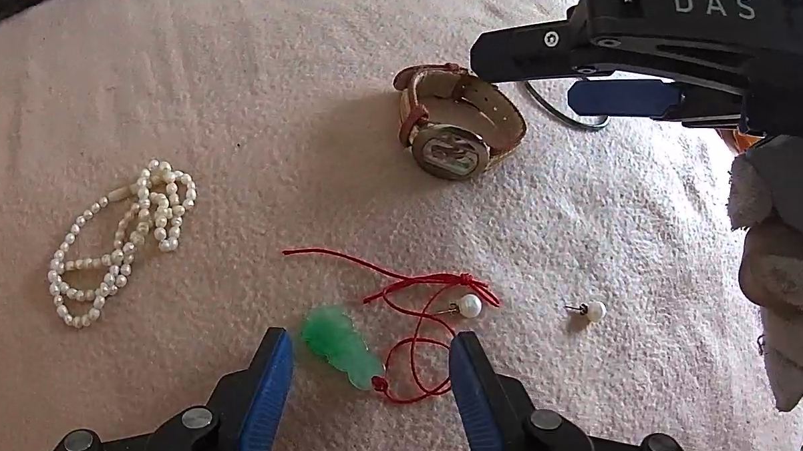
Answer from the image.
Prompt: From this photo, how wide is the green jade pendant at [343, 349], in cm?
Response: 1.5 cm

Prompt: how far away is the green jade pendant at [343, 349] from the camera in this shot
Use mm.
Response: 130 mm

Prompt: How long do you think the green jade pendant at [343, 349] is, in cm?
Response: 3.0 cm

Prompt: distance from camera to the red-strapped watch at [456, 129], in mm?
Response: 160 mm

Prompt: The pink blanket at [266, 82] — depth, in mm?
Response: 181 mm

